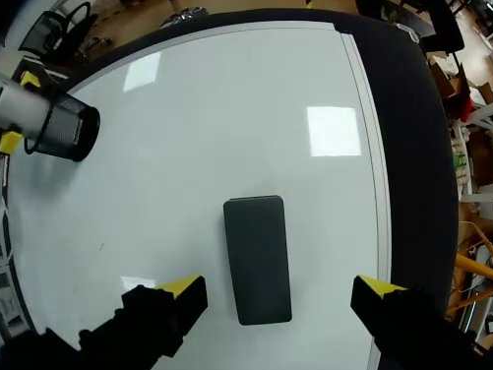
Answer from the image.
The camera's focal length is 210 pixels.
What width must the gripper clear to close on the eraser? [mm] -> Around 46mm
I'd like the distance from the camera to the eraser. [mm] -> Around 158mm
